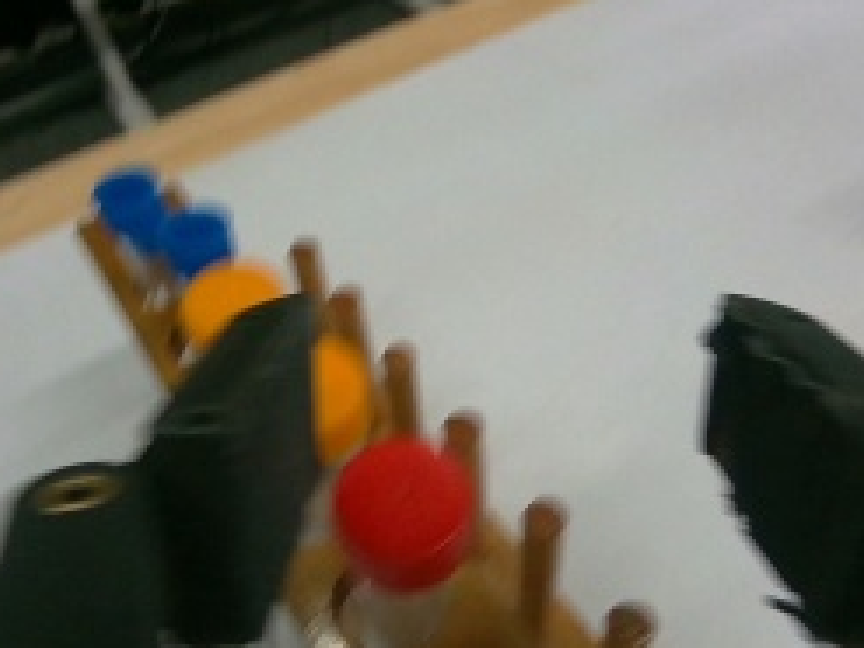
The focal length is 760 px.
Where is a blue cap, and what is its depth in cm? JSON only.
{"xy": [194, 229], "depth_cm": 17.4}
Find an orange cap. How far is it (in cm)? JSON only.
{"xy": [229, 285], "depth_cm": 15.3}
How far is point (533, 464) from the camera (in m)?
0.265
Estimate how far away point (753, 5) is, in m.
0.478
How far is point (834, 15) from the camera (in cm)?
46.0
